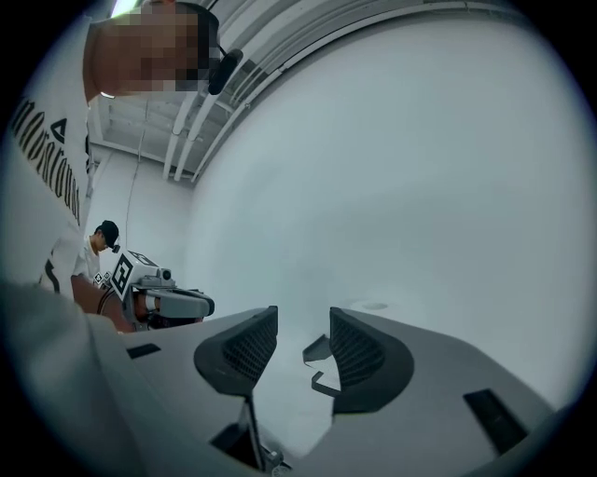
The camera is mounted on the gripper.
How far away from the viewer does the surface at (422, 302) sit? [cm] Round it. 19 centimeters, roughly.
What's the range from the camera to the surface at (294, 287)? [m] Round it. 0.37 meters from the camera.
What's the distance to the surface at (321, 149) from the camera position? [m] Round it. That's 0.39 meters.
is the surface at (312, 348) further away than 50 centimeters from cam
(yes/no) No.
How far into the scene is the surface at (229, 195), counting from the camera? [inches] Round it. About 30 inches.
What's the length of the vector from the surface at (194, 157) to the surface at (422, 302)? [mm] 2651 millimeters or so.
